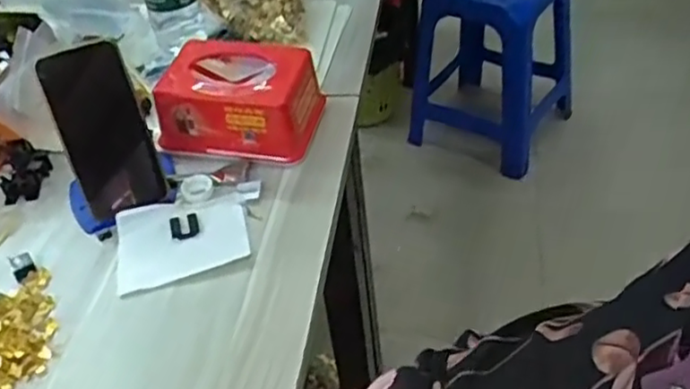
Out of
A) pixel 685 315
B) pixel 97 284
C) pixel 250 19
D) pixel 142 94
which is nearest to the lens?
pixel 685 315

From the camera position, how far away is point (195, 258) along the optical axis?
60.2cm

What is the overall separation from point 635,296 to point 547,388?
0.06 m

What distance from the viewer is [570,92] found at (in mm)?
1415

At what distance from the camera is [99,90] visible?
1.993ft

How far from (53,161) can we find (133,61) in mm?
241

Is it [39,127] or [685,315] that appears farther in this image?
[39,127]

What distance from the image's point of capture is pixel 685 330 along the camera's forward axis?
24.7 centimetres

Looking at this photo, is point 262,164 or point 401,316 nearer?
point 262,164

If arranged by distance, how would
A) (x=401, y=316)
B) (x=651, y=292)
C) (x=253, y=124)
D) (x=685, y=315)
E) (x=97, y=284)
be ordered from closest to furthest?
(x=685, y=315) → (x=651, y=292) → (x=97, y=284) → (x=253, y=124) → (x=401, y=316)

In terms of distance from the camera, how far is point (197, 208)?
0.64 meters

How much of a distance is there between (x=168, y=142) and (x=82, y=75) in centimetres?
13.3

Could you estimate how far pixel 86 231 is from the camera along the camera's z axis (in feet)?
2.08

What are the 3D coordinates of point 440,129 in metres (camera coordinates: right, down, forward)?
(0.235, -0.160, 1.652)

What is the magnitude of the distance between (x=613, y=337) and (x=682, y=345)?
4.0cm

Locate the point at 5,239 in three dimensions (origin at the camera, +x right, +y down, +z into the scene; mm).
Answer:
(-326, 44, 644)

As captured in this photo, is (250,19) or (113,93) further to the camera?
(250,19)

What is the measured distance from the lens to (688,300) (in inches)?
9.87

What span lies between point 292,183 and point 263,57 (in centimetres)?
13.9

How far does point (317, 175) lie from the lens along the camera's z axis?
674 mm

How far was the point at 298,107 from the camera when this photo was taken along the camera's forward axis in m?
0.73

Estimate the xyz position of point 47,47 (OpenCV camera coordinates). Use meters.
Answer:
(-0.348, -0.172, 0.782)

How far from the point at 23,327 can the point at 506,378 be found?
1.342ft
